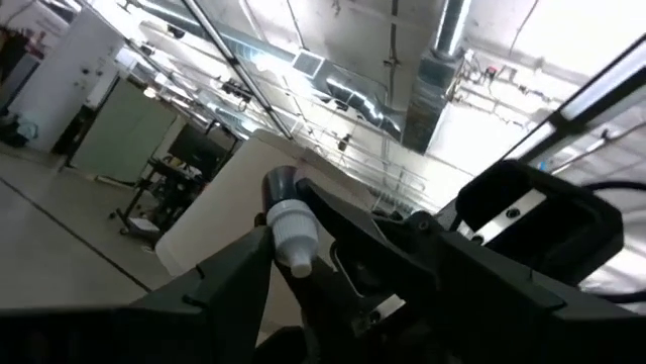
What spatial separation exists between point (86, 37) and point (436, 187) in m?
5.395

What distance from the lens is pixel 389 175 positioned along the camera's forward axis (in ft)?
18.437

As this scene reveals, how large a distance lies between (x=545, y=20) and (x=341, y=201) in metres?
2.670

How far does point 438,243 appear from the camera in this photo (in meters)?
0.100

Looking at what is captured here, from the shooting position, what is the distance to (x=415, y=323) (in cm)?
14.7

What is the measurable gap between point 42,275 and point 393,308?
3.079m

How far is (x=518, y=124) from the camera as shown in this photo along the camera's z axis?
3.080m

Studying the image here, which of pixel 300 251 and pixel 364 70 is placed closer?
pixel 300 251

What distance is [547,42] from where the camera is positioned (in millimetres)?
2233

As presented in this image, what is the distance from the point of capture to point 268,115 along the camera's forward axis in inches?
218.93

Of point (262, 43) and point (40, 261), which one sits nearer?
point (40, 261)

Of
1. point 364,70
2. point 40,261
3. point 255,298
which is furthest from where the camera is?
point 364,70

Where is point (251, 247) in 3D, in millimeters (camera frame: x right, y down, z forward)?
(-20, 16, 86)

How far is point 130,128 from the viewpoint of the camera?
177.47 inches

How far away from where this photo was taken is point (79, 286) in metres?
2.412

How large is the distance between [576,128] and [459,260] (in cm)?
219.8

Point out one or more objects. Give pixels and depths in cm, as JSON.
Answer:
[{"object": "white-capped bottle", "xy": [290, 224], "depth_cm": 10.7}]

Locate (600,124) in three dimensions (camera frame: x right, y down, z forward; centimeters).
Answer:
(143.0, -31.5, 168.4)
